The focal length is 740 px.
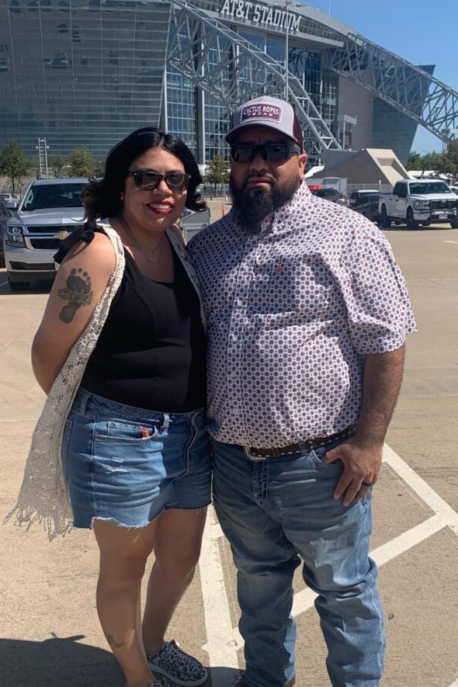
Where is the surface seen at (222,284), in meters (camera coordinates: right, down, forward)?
(-0.02, -0.19, 2.35)

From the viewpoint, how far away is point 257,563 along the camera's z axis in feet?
8.37

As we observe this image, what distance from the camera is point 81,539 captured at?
12.9ft

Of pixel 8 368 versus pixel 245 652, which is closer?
pixel 245 652

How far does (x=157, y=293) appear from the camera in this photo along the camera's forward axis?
2349 mm

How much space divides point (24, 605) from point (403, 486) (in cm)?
236

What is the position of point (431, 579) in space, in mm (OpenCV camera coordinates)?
(948, 1102, 3443)

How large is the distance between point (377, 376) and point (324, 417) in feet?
0.67

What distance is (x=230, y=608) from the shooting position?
3302mm

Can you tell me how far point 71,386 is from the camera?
233 cm

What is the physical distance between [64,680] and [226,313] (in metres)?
1.57

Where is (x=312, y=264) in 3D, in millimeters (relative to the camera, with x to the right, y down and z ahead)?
(250, -237, 2233)

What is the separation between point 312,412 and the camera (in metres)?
2.29

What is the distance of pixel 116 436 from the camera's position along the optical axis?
2.32 metres

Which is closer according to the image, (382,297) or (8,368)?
(382,297)

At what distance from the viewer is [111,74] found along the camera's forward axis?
249ft

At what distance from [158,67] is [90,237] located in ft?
258

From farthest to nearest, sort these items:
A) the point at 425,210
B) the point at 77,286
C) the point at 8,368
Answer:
the point at 425,210
the point at 8,368
the point at 77,286

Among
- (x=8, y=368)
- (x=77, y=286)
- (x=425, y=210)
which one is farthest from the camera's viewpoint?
(x=425, y=210)

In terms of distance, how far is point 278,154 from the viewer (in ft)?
7.68

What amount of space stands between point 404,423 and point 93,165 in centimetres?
6086

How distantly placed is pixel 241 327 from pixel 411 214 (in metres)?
27.5
